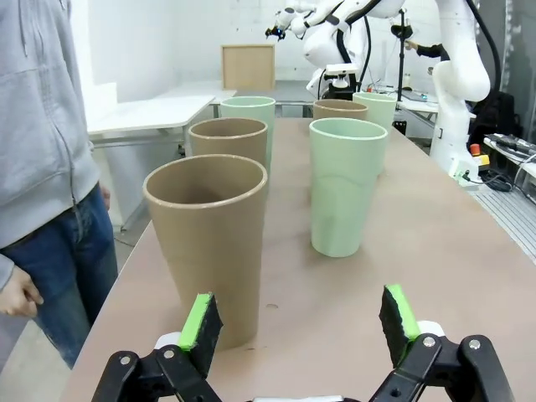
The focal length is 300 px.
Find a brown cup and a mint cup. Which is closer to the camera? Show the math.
Brown cup: pixel (226, 209), depth ≈ 17.6 cm
Mint cup: pixel (347, 146), depth ≈ 28.9 cm
Depths: 17.6 < 28.9
Answer: brown cup
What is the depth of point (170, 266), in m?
0.21
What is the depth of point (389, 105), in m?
0.51
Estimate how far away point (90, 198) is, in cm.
56.8
